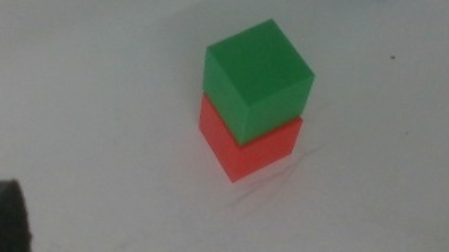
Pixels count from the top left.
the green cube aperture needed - 7cm.
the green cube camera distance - 44cm.
